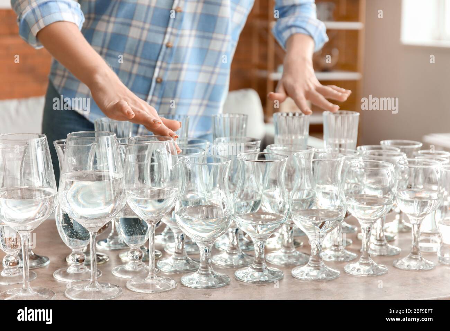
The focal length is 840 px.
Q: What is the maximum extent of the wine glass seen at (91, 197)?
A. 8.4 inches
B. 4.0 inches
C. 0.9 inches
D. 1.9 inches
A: A.
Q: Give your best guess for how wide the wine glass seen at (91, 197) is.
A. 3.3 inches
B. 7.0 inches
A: A.
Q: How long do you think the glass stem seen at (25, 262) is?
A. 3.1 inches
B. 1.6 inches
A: A.
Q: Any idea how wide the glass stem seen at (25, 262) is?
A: 0.3 inches
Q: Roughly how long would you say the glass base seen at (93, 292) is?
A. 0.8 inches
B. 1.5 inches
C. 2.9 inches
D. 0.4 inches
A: C.
